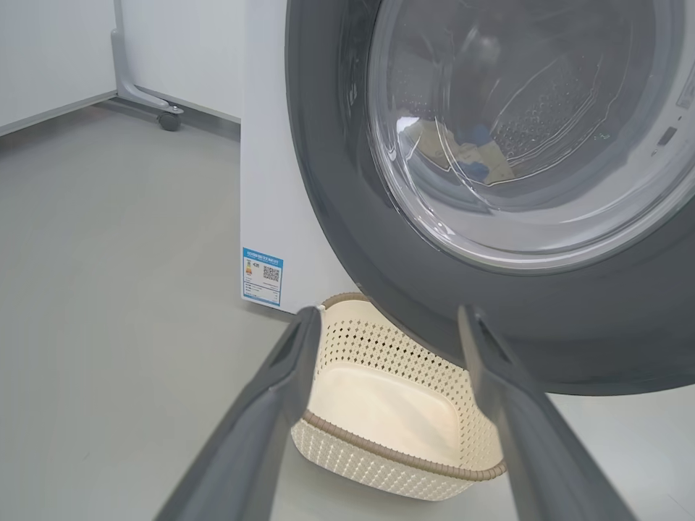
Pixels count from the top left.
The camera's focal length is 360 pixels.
Input: Does the camera see the point at (79, 353) from a shorter distance than the point at (256, 142)? Return a boolean.
Output: false
Input: Please tell me the depth of the point at (6, 122) as seen from the camera. Use cm.
Output: 73.4 cm
Input: what is distance between the point at (256, 142) and the point at (179, 332)
Use cm.
Output: 30.2 cm
